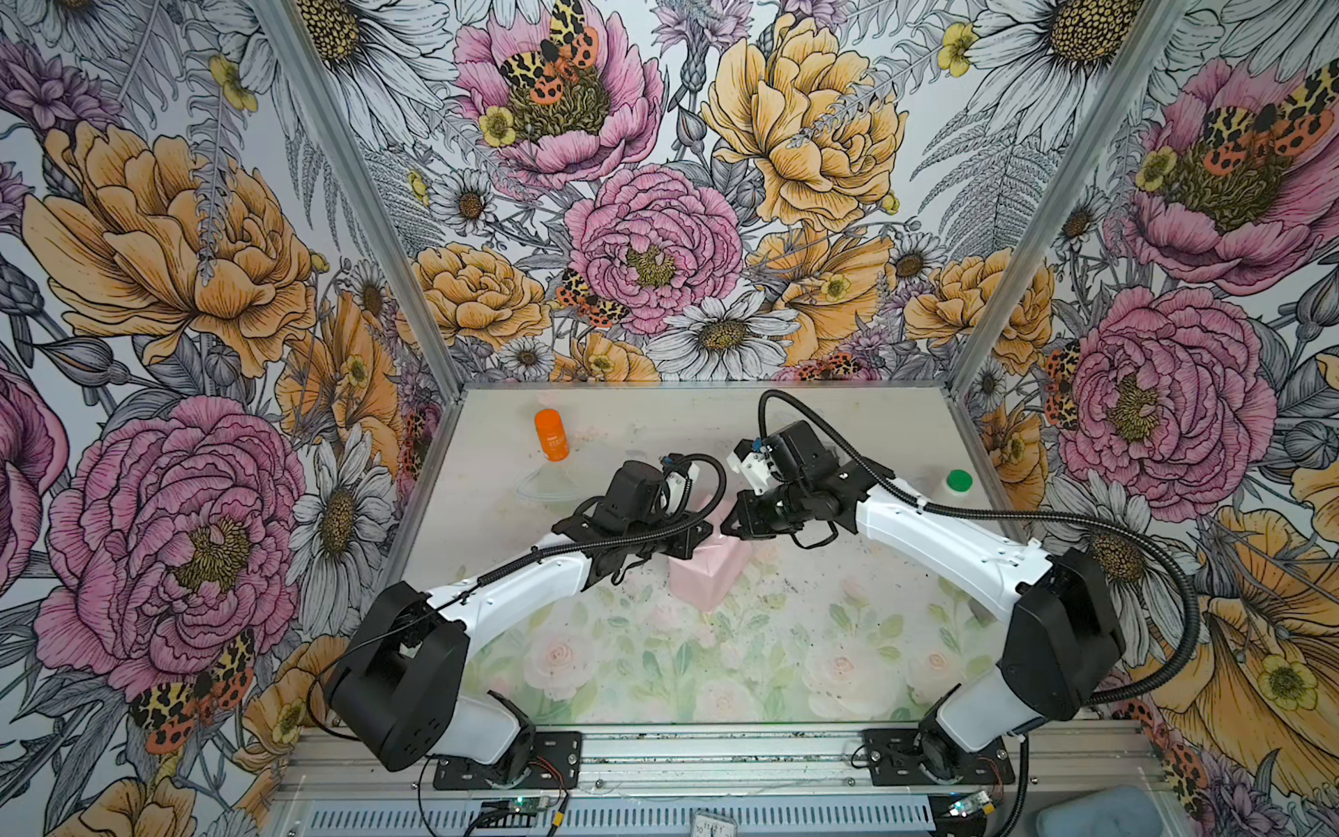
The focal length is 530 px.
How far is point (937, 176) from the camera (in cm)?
92.8
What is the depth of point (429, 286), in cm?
108.0
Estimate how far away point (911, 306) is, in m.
1.128
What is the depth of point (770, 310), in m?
1.138
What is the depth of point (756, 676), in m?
0.833
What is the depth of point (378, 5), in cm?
74.2
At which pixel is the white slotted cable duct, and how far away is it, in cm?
(763, 817), 71.3 cm
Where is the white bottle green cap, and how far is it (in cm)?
(958, 482), 95.4 cm
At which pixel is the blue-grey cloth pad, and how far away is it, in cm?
(1115, 810), 68.6 cm
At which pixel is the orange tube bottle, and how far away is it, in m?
(553, 430), 1.055 m
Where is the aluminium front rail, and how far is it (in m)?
(1107, 758), 0.766 m
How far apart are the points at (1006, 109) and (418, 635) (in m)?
1.097
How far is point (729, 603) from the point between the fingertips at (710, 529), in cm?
15.5
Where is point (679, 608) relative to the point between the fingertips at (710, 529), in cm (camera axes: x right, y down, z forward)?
-5.0, 14.4, 5.3
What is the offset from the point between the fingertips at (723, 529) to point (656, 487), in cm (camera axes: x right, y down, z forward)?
-9.7, -7.8, -14.1
